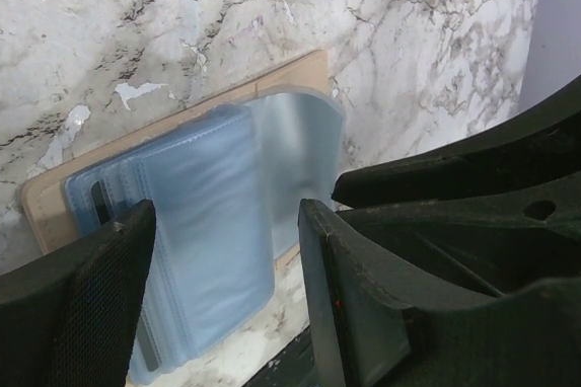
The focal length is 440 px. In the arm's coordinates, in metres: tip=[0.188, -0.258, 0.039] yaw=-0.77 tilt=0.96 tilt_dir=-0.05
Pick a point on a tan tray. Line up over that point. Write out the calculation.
Tan tray: pixel (304, 73)
Where the gripper would land: (189, 194)
Error right in the picture ~ 0.087 m
Error up in the picture ~ 0.035 m
Picture right, in the arm's axes = (cos(yaw), sin(yaw)) = (cos(-0.77), sin(-0.77)) = (0.718, -0.696)
Picture up, in the arm's axes = (-sin(yaw), cos(yaw)) = (0.696, 0.718)
Move = error right * picture right + error up * picture up = 0.087 * (0.718, -0.696) + 0.035 * (0.696, 0.718) = (0.087, -0.035) m
New position = tip + move = (0.188, -0.258) + (0.087, -0.035) = (0.275, -0.293) m
Length of the move = sqrt(0.087**2 + (-0.035)**2) = 0.094 m
Lined up already (within 0.02 m)? 0.094 >= 0.02, so no
